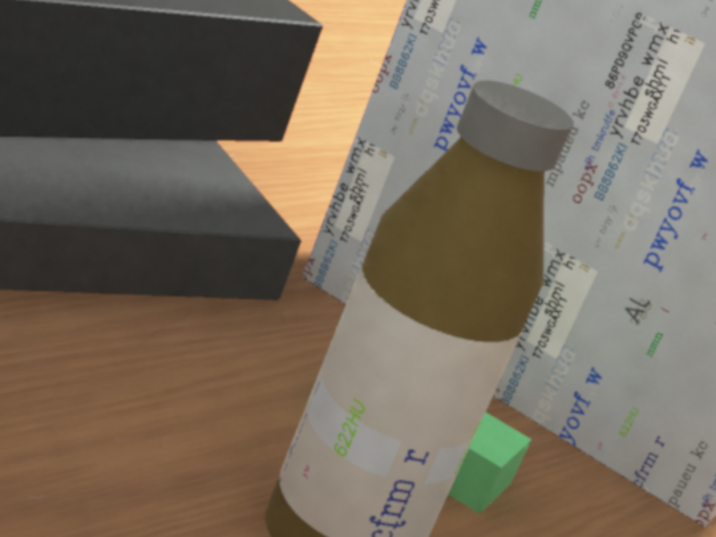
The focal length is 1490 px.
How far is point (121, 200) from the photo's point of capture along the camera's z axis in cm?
57.0

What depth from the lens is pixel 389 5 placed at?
42.15 inches

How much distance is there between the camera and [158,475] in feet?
1.557

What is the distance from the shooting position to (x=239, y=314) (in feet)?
1.926

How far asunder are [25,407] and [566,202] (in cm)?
21.7

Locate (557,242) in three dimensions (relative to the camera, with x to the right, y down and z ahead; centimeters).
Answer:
(7.6, -1.0, 57.1)

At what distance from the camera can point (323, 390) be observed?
447mm

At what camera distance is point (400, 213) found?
425 mm

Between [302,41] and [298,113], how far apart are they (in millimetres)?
157

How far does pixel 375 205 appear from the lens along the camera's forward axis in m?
0.608

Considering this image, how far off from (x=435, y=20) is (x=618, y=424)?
0.171 meters

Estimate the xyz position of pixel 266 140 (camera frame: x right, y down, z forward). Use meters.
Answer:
(-0.042, -0.058, 0.673)

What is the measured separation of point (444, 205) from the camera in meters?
0.415

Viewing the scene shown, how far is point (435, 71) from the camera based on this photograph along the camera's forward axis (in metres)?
0.581

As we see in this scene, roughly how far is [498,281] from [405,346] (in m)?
0.033

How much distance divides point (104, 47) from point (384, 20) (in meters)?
0.467

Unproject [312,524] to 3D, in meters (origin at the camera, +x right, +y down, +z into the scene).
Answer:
(-0.014, 0.078, 0.453)
